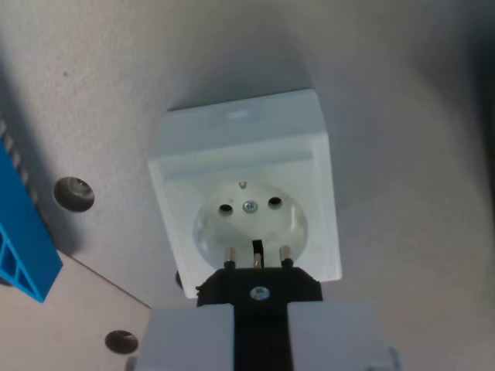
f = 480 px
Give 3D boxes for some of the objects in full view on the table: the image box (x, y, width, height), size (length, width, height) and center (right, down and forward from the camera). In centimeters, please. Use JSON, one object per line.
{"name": "white power socket", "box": [148, 90, 193, 208], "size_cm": [5.8, 5.6, 4.9], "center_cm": [0.1, 0.1, 18.2]}

